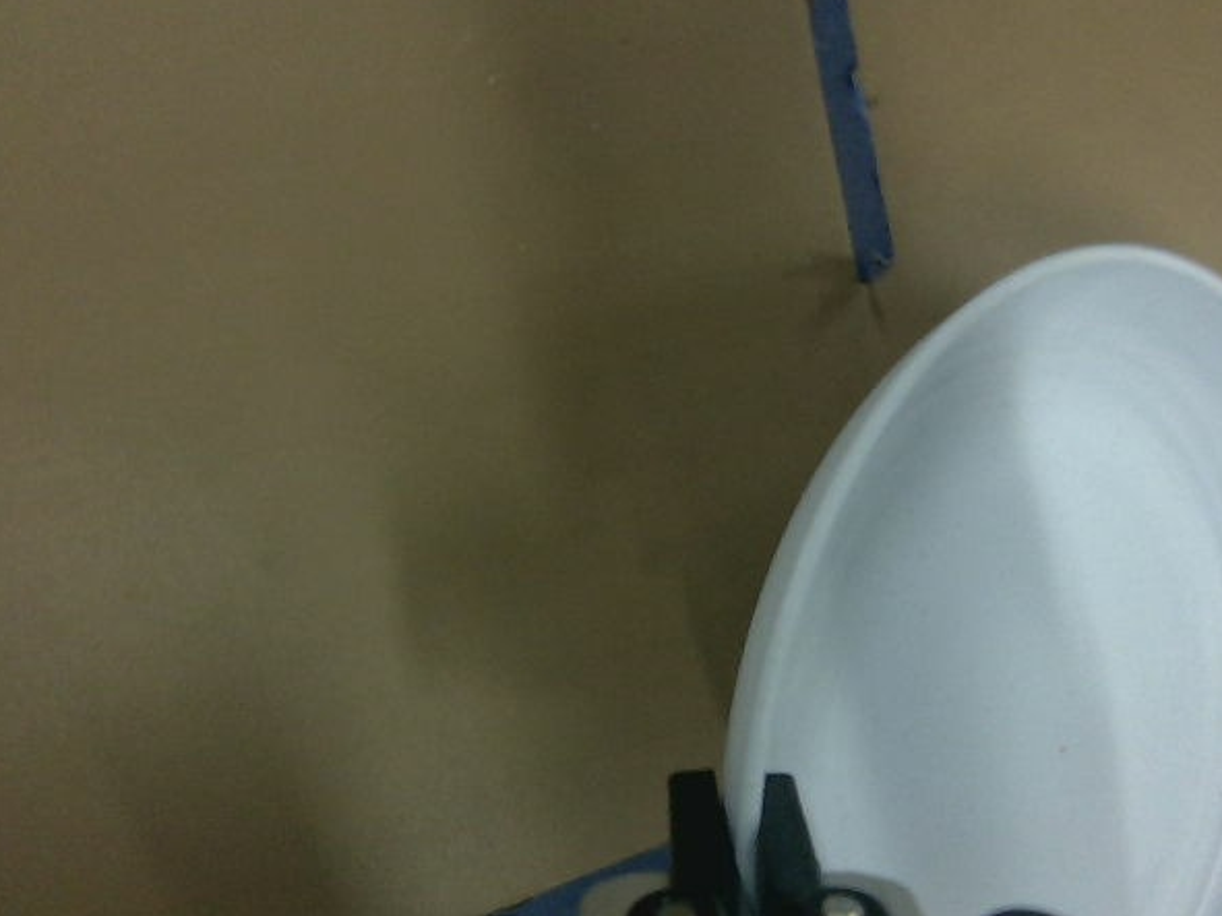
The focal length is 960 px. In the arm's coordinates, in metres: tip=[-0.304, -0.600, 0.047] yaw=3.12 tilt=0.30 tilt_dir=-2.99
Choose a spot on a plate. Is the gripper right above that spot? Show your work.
Plate: at (1028, 673)
Where the gripper would land: (644, 740)
Offset right in the picture ≈ 0.088 m
Offset up in the picture ≈ 0.011 m
Picture right, in the arm's axes = (cos(yaw), sin(yaw)) = (cos(3.12), sin(3.12)) = (-1.000, 0.022)
Picture up, in the arm's axes = (-sin(yaw), cos(yaw)) = (-0.022, -1.000)
Move = offset right × picture right + offset up × picture up = 0.088 × (-1.000, 0.022) + 0.011 × (-0.022, -1.000) = (-0.088, -0.009) m
Goal = tip + move = (-0.304, -0.600) + (-0.088, -0.009) = (-0.392, -0.609) m
Length of the move = √((-0.088)² + (-0.009)²) = 0.088 m
Lined up (within 0.02 m)? 0.088 ≥ 0.02, so no
